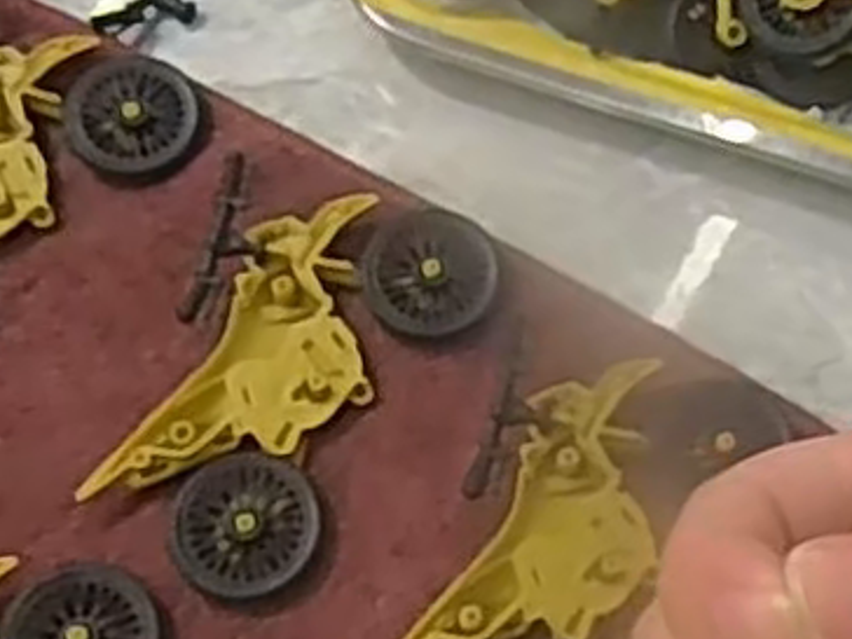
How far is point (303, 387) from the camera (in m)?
0.404
